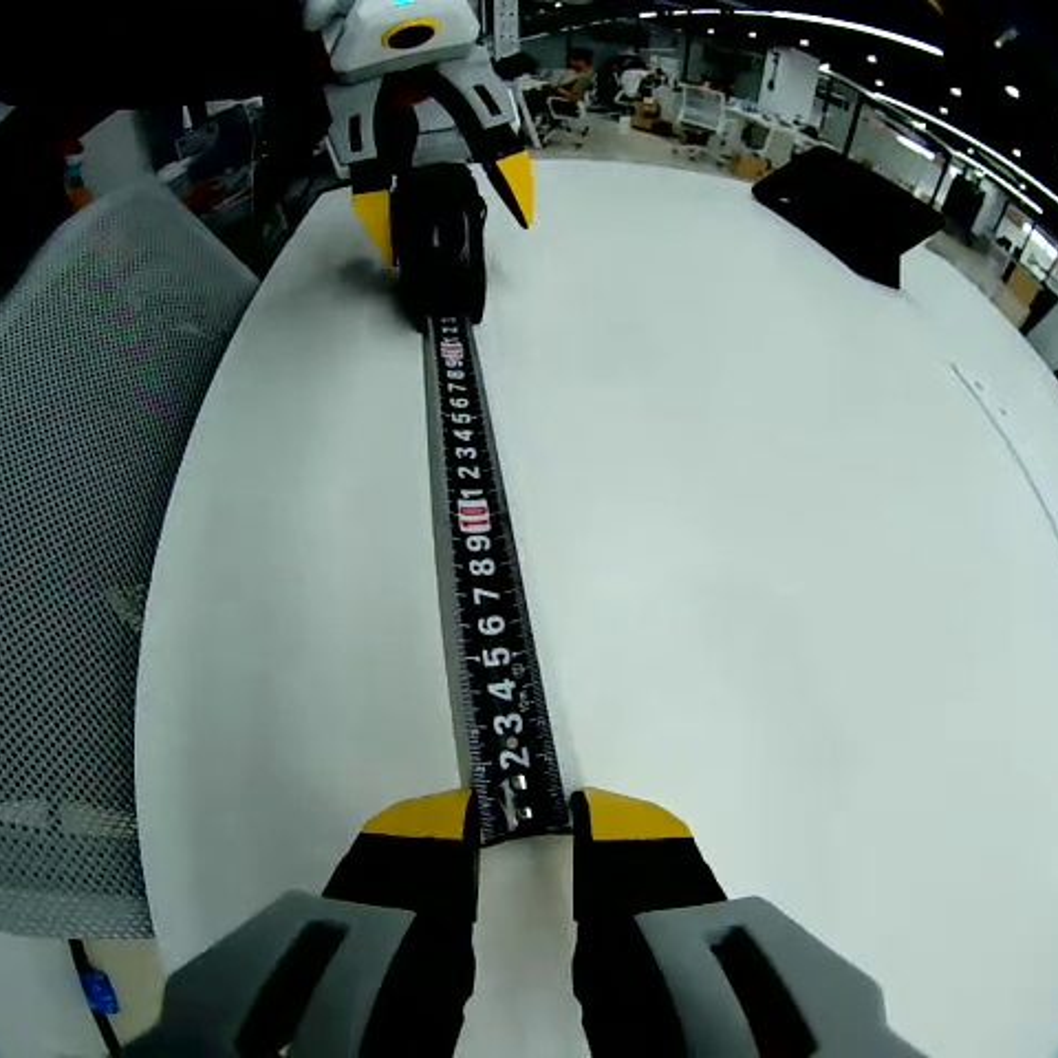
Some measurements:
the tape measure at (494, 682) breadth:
0.03 m
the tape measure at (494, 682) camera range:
0.14 m
